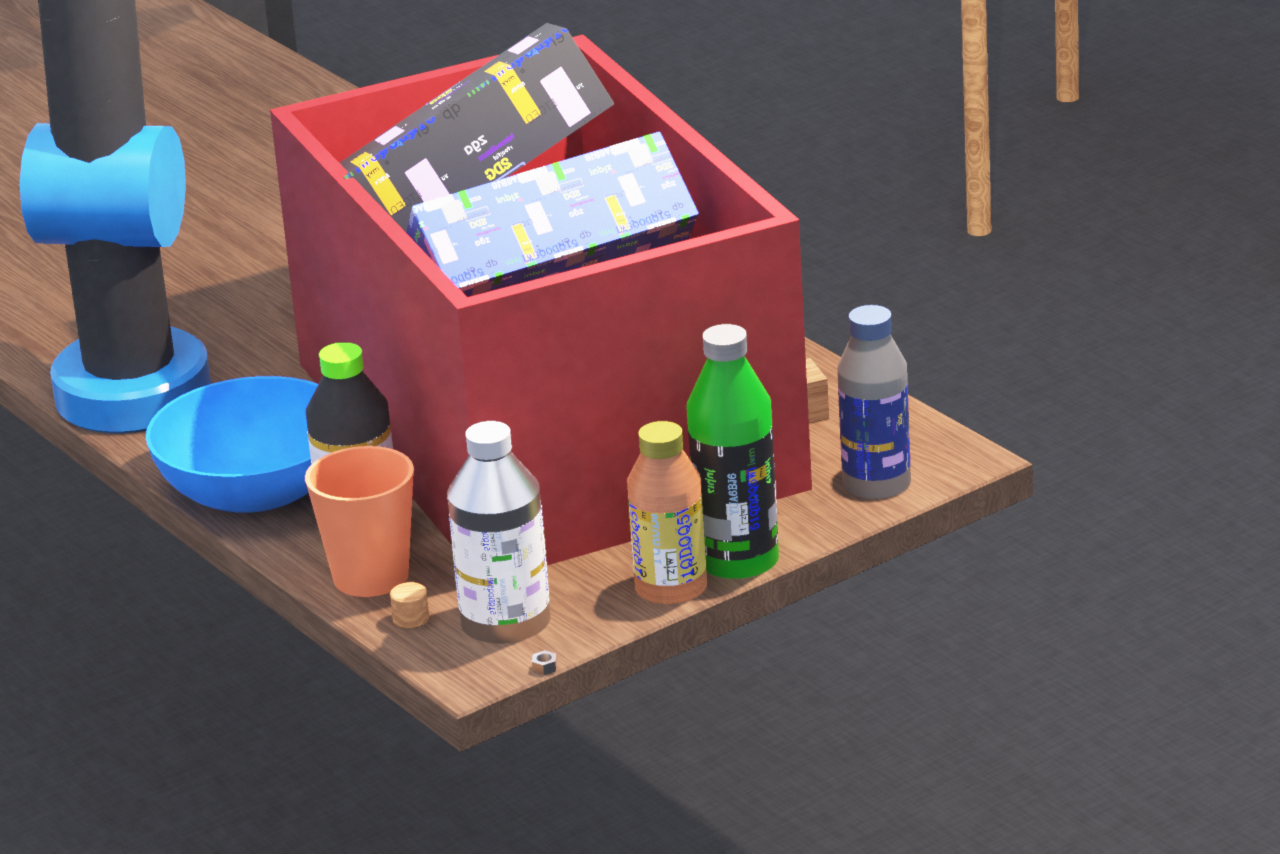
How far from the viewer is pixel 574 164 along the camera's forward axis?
2898mm

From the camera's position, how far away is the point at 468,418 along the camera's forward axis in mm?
2791

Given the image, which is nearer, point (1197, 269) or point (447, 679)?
point (447, 679)

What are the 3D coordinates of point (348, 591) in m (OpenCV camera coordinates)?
(-0.206, 0.117, 2.853)

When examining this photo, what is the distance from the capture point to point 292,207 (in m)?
3.068

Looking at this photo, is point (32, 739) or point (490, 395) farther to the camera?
point (32, 739)

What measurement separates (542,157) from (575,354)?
0.391 metres

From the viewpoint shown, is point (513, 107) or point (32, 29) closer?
point (513, 107)

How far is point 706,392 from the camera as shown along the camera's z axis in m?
2.784

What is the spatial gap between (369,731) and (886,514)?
1069 millimetres

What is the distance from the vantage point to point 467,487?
8.994 feet

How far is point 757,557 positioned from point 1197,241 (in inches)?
75.39

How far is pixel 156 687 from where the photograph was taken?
3.947m

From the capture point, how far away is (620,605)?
2.819 m

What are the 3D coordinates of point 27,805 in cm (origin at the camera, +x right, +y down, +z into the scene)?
(-57.5, 35.5, 378.0)

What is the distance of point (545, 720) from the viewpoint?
3851mm

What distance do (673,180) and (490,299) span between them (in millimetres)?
214
